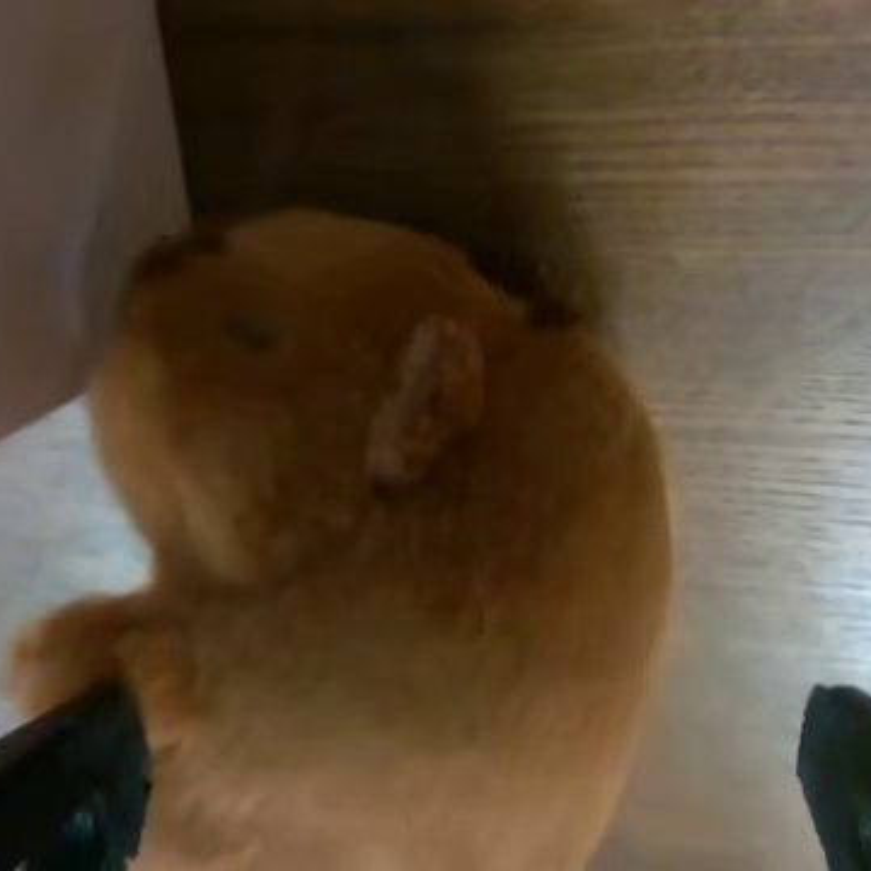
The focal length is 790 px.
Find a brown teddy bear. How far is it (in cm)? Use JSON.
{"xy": [381, 448], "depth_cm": 9.5}
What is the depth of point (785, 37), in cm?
11.5
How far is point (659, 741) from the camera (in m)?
0.178
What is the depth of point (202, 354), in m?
0.095
